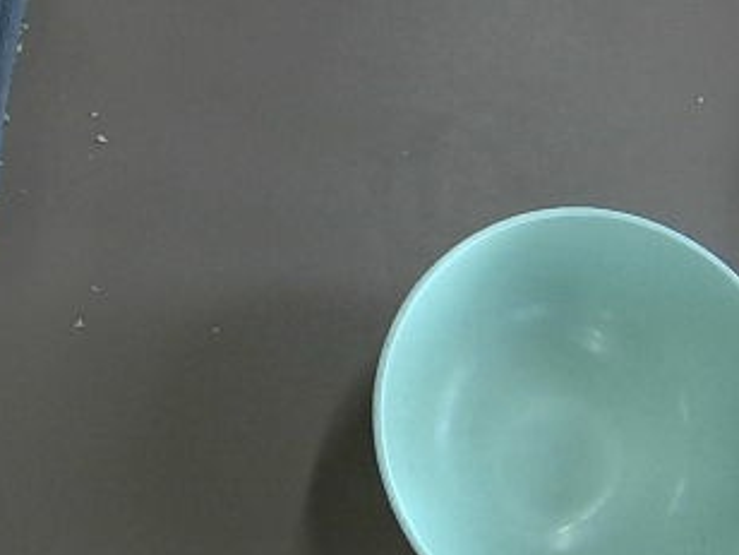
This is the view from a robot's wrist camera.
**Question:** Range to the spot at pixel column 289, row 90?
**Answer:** From where the picture was taken, the spot at pixel column 289, row 90 is about 41.1 cm away.

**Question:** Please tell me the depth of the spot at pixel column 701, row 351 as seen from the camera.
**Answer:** The camera sees the spot at pixel column 701, row 351 at a depth of 36.0 cm.

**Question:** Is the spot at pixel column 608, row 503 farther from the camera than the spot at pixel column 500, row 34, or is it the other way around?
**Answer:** Of the spot at pixel column 608, row 503 and the spot at pixel column 500, row 34, the one sitting further away is the spot at pixel column 500, row 34.

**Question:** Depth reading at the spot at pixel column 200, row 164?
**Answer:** The spot at pixel column 200, row 164 is at a depth of 39.9 cm.

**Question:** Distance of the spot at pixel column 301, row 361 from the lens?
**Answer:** Seen from the camera, the spot at pixel column 301, row 361 lies at a depth of 38.3 cm.

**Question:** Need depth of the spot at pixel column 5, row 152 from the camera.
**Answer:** From the viewpoint of this photo, the spot at pixel column 5, row 152 is 39.1 cm away.

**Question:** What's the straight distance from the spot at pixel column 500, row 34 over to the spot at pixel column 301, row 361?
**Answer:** The direct distance between the spot at pixel column 500, row 34 and the spot at pixel column 301, row 361 works out to 15.1 cm.

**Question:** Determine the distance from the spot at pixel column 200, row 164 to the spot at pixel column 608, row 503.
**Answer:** The spot at pixel column 200, row 164 and the spot at pixel column 608, row 503 are 18.4 cm apart.

